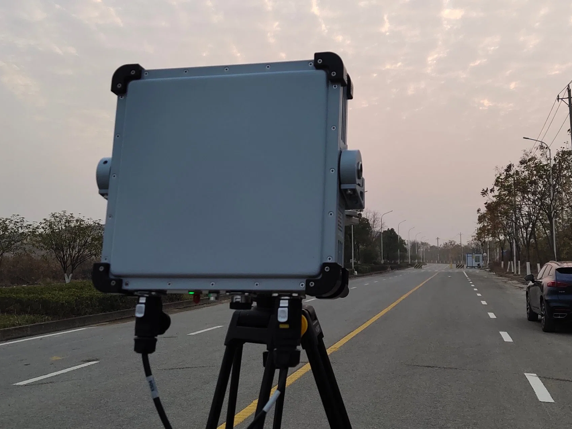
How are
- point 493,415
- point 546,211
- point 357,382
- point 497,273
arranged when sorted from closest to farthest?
point 493,415, point 357,382, point 546,211, point 497,273

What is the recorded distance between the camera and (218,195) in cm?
250

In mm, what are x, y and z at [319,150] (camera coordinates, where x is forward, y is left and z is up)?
(2449, -143, 269)

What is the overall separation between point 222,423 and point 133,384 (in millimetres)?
2353

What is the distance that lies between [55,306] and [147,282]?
49.6ft

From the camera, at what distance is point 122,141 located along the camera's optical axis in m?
2.68

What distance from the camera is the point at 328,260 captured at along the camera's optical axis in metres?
2.36

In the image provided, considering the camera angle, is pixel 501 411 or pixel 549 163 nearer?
pixel 501 411

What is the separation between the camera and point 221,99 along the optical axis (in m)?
2.63

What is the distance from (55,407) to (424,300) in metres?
17.0

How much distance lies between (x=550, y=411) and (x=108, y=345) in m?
8.10

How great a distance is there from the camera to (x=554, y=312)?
37.8ft

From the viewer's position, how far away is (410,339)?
10842 mm

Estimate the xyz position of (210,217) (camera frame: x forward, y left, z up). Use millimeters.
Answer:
(2482, 315, -10)

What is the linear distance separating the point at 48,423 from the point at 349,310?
39.8 ft

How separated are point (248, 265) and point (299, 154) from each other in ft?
1.68

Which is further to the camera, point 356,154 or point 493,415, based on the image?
point 493,415

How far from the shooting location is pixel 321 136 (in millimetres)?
2472

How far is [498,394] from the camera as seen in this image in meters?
6.38

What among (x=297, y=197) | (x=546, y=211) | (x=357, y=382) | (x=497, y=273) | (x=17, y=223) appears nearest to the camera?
(x=297, y=197)

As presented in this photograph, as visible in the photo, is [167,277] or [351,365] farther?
[351,365]

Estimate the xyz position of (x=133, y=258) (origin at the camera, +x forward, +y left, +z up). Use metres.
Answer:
(2.55, 0.65, -0.19)

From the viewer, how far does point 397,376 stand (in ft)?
24.3
